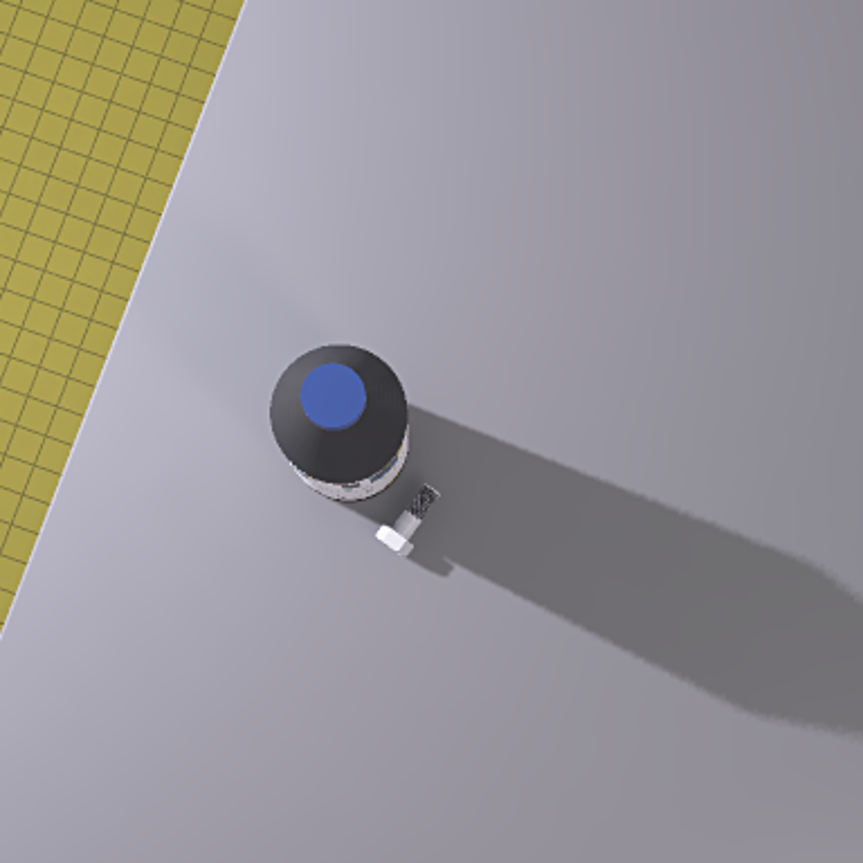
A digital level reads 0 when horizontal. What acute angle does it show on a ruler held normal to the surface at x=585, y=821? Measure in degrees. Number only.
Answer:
90
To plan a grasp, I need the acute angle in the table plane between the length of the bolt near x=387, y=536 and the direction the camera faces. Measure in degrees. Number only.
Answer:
31
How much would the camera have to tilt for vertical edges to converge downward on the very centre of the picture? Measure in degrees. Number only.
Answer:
7
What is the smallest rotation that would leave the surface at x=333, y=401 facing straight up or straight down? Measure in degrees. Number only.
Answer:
0
